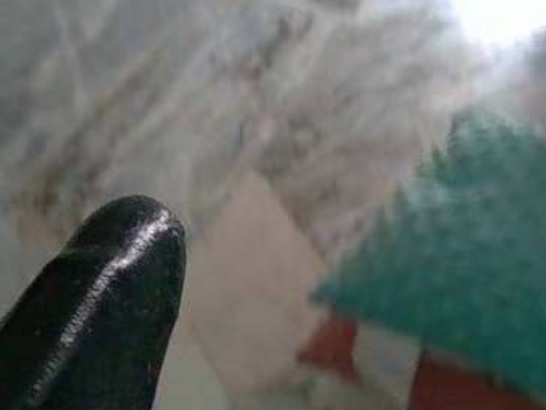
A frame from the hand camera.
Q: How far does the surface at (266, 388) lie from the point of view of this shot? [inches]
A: Roughly 33.6 in.
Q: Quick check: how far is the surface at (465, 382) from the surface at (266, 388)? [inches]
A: About 18.3 in, straight-line.
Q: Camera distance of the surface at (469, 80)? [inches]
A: About 48.4 in from the camera.
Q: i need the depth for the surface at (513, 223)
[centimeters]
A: I'd estimate 42.4 cm.
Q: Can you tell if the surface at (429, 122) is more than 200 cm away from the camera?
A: no
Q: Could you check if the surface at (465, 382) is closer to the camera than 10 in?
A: no
